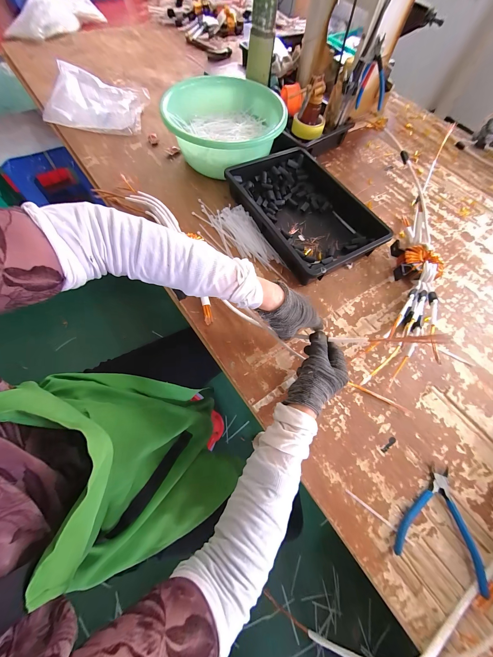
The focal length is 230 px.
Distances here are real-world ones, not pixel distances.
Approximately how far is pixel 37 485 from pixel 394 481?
47.2cm

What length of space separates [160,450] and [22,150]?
4.285 feet

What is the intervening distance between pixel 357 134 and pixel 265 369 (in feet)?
2.98

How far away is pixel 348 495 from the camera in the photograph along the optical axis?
13.79 inches

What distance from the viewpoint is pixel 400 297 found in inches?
20.09

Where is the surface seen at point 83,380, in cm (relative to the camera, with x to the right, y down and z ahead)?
(-32.5, 10.5, 45.3)

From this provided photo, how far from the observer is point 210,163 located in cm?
57.9

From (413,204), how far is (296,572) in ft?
4.34

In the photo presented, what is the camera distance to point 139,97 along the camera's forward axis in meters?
0.72

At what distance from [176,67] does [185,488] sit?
4.551 feet

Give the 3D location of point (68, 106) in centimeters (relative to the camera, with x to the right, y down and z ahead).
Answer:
(-50.4, -63.0, 64.2)

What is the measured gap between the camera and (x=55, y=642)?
160 millimetres

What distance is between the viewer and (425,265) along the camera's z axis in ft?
1.62

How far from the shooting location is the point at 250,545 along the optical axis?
0.816ft

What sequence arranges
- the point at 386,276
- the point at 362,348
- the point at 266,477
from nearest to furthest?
the point at 266,477 < the point at 362,348 < the point at 386,276

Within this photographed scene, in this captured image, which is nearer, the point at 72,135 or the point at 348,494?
the point at 348,494

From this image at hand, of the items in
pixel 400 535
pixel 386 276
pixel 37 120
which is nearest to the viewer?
pixel 400 535

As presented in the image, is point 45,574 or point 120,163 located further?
point 120,163

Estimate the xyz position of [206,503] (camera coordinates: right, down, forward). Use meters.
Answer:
(-0.081, 0.351, 0.455)

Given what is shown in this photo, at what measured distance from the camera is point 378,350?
1.489ft

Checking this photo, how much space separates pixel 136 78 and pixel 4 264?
1.06m

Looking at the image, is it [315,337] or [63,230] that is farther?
[315,337]

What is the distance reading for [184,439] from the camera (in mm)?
516
